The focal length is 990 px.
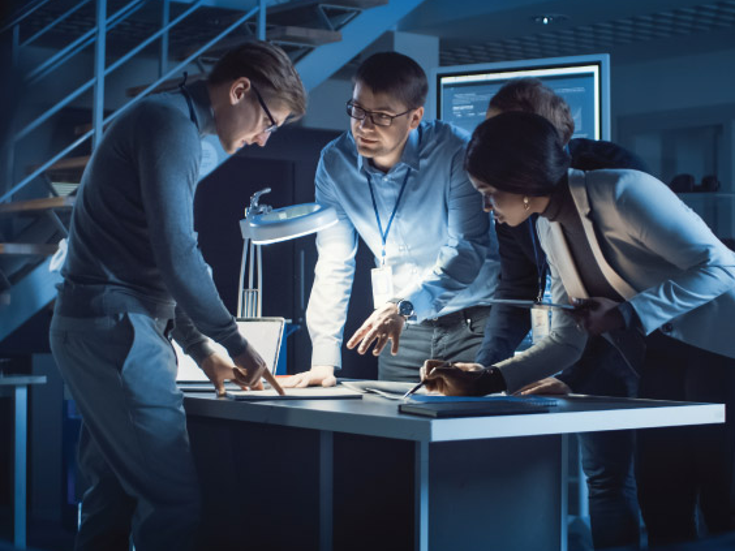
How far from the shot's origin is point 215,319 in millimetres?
1832

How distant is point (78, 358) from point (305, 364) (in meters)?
4.10

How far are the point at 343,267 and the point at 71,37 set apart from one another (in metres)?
4.54

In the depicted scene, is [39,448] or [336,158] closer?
[336,158]

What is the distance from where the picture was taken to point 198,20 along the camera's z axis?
5.77m

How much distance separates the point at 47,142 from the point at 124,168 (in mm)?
5053

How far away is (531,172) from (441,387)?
46 cm

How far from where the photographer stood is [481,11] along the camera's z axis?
21.0 ft

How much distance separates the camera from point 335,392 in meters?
2.07

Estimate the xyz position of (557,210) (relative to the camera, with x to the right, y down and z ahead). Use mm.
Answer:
(375, -129, 1948)

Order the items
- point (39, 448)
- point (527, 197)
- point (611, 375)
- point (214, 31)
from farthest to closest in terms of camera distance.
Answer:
1. point (214, 31)
2. point (39, 448)
3. point (611, 375)
4. point (527, 197)

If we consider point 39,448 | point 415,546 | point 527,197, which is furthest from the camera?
point 39,448

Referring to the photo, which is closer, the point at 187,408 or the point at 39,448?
the point at 187,408

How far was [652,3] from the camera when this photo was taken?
6.14m

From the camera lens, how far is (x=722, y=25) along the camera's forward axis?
22.6ft

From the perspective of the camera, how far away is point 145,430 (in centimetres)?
176

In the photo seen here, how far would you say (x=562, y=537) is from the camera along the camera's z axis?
6.51 ft

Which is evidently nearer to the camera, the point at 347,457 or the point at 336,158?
the point at 347,457

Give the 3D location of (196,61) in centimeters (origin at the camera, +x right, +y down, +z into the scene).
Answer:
(-89, -110, 512)

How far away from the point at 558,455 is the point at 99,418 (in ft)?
2.95

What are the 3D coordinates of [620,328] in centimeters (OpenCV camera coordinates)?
(48, 10, 185)

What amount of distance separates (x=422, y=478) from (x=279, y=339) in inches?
34.5

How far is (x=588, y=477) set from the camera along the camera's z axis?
223cm
